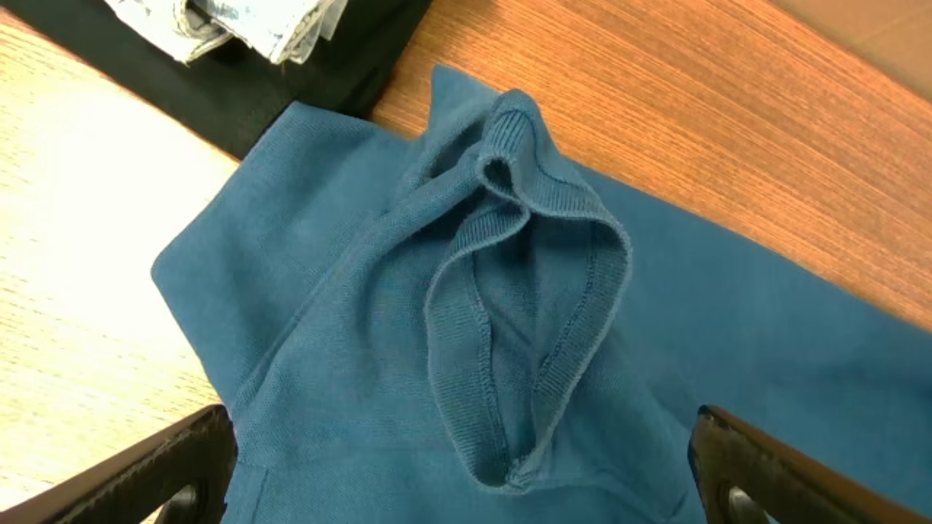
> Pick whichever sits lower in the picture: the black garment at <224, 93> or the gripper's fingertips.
The gripper's fingertips.
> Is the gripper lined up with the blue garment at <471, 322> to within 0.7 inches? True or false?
False.
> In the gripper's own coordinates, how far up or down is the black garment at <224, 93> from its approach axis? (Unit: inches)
Up: 2 inches.
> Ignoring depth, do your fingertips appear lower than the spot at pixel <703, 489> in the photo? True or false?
False.
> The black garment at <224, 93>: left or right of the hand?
Left.
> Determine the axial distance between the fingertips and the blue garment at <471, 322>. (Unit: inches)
4 inches.
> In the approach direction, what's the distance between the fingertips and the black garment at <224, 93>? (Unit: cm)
16 centimeters.
